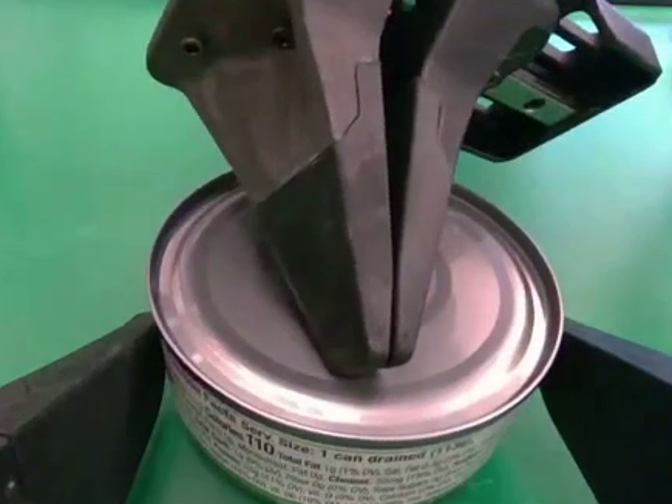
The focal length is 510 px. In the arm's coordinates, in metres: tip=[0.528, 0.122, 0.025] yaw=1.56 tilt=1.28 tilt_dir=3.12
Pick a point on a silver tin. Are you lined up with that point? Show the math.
Silver tin: pixel (337, 399)
Where the gripper would land if lowered vertically: (352, 333)
Offset right in the picture ≈ -0.006 m
Offset up in the picture ≈ -0.025 m
Picture right, in the arm's axes = (cos(yaw), sin(yaw)) = (cos(1.56), sin(1.56)) = (0.011, 1.000)
Picture up, in the arm's axes = (-sin(yaw), cos(yaw)) = (-1.000, 0.011)
Move = offset right * picture right + offset up * picture up = -0.006 * (0.011, 1.000) + (-0.025) * (-1.000, 0.011) = (0.025, -0.006) m
New position = tip + move = (0.528, 0.122) + (0.025, -0.006) = (0.553, 0.116) m
Length of the move = sqrt(0.025^2 + (-0.006)^2) = 0.026 m
Lined up (within 0.02 m)? 0.026 >= 0.02, so no
